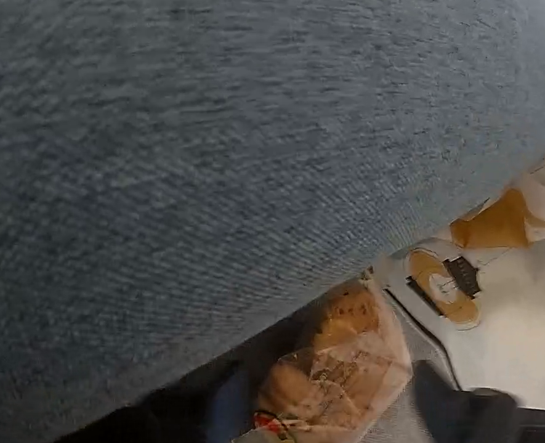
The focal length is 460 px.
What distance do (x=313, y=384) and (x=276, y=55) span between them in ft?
0.424

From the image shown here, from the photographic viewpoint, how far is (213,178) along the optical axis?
5.2 cm

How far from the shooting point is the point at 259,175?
0.057 m

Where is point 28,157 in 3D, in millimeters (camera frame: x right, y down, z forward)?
(-21, -6, 35)

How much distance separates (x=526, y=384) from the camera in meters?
0.270

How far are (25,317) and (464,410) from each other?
0.276 feet

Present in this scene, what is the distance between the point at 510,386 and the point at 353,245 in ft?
0.815

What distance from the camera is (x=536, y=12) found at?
13.2 centimetres

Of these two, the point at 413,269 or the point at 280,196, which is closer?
the point at 280,196

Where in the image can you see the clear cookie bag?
[332,390]

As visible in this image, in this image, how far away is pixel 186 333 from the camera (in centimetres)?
6.0

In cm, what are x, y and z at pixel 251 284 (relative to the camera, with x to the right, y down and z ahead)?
(-0.3, 0.9, 6.5)

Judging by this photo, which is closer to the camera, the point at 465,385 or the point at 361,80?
the point at 361,80

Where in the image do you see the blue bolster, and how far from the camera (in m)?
(163, 94), 0.043 m

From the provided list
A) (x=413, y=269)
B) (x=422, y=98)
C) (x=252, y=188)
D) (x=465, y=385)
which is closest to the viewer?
(x=252, y=188)

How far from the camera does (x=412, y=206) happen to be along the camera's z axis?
96 millimetres

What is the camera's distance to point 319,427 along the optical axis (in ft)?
0.497

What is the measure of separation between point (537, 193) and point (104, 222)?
26.0cm

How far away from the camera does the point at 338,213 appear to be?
7.3 centimetres
